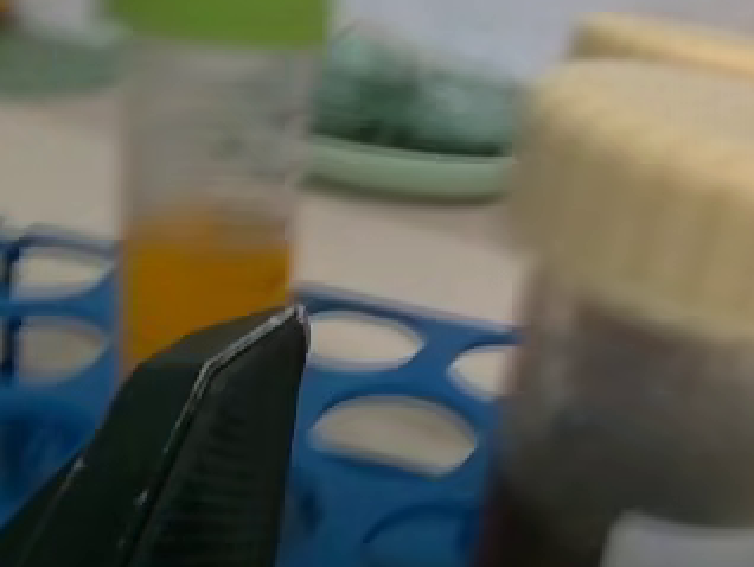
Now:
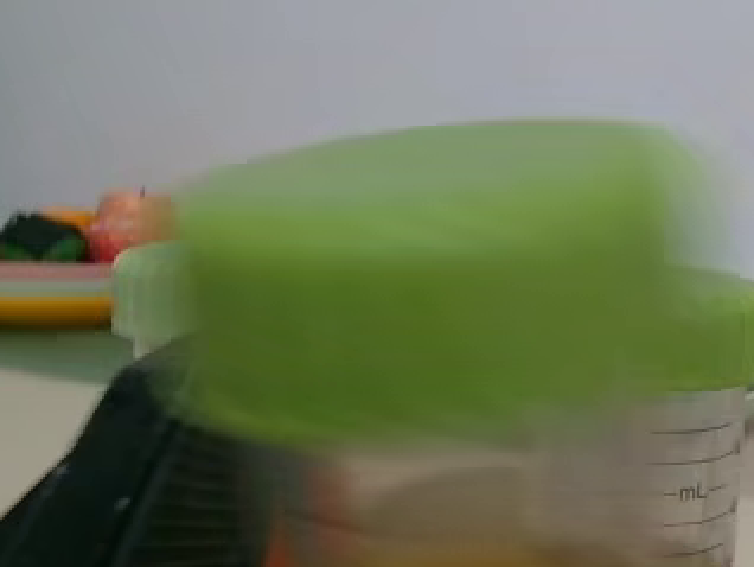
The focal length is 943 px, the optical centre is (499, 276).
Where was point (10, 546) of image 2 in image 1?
on the gripper
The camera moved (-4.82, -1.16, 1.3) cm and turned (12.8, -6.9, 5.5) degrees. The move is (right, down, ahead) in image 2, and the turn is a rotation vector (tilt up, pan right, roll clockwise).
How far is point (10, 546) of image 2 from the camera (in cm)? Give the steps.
Match in image 1: it moves with the camera, so can't triangulate
Depth by eye ≈ 6.1 cm
